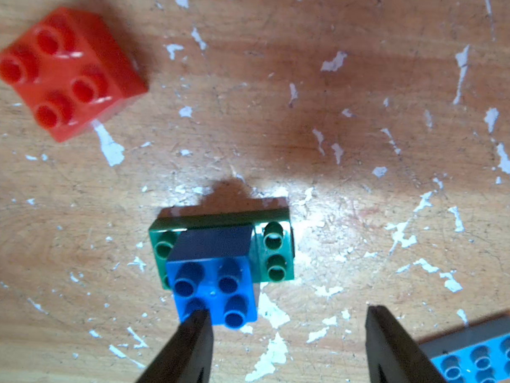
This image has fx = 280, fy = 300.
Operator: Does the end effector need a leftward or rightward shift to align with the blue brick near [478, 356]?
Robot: Right.
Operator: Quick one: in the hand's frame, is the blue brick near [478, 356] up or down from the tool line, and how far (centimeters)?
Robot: 6.5 cm down.
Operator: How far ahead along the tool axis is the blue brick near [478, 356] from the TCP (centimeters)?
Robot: 2.9 cm.
